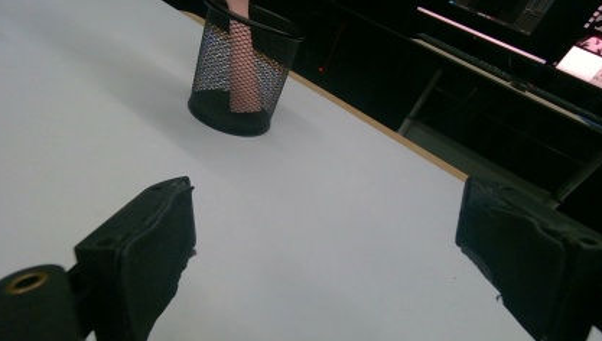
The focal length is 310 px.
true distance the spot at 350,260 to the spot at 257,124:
15.2 centimetres
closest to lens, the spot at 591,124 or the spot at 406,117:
the spot at 591,124
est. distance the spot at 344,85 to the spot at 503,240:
187.3 centimetres
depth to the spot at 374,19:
150.4 centimetres
